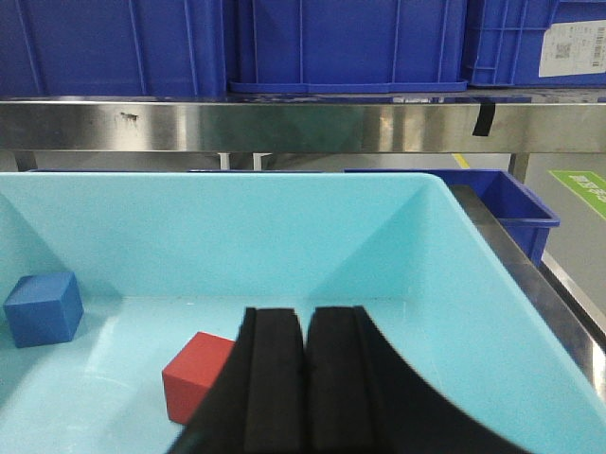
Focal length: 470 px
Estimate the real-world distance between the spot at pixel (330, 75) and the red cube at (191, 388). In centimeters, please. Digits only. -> 56.7
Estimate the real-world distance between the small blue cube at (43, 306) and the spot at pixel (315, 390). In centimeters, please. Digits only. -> 28.4
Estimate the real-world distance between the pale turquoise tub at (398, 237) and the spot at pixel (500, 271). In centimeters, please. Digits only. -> 12.5
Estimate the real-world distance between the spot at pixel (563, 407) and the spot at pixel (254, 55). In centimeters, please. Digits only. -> 63.5
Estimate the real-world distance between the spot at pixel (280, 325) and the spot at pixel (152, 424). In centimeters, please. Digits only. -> 19.8
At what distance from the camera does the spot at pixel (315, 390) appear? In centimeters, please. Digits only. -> 7.9
